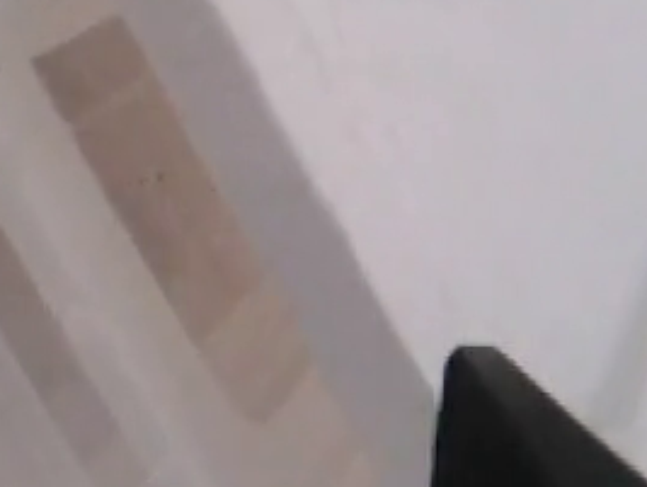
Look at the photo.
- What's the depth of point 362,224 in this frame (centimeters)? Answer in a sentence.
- The image puts point 362,224 at a depth of 19.7 cm.
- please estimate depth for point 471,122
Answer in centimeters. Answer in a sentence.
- The distance between the lens and point 471,122 is 23.3 cm.
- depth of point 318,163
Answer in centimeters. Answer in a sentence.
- Point 318,163 appears at a camera distance of 19.6 cm.
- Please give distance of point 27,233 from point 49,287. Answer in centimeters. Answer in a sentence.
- From point 27,233 to point 49,287 it is 1.3 cm.
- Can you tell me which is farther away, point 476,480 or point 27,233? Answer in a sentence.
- In this photo, of point 476,480 and point 27,233, the more distant one is point 27,233.
